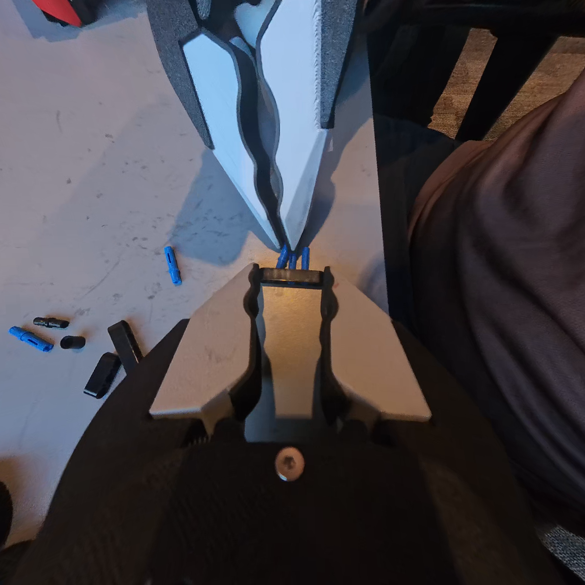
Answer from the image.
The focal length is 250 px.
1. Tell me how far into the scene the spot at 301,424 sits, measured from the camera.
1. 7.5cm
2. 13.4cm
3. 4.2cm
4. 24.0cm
2. 13.4cm
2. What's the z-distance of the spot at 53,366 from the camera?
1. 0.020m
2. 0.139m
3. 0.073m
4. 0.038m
2. 0.139m
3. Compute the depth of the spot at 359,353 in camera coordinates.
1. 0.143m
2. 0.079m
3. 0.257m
2. 0.079m
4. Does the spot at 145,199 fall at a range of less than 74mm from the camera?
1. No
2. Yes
1. No
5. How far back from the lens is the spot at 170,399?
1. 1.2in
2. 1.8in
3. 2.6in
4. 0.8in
3. 2.6in
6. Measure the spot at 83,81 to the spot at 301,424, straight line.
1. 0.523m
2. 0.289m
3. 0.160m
2. 0.289m
